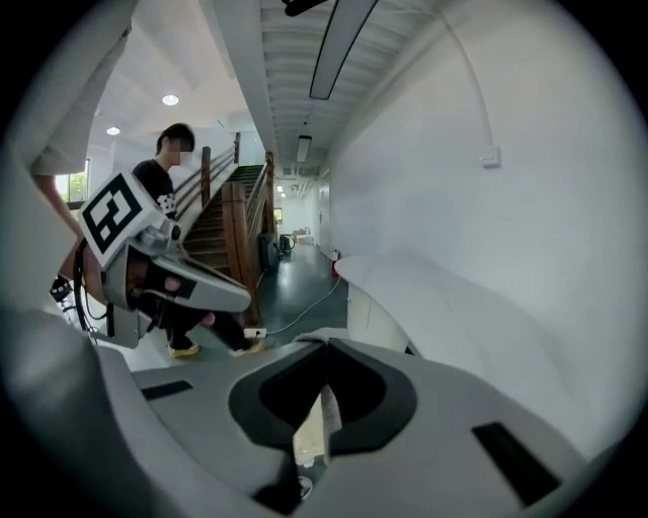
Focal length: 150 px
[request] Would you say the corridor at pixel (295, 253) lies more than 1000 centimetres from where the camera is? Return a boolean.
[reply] False
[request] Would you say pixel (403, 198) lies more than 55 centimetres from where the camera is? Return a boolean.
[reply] True
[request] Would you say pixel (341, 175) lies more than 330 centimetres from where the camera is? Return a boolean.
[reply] False
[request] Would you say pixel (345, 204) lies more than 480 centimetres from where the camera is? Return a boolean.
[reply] False
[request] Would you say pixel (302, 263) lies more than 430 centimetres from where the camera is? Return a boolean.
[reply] False
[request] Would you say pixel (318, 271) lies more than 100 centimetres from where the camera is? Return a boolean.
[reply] True
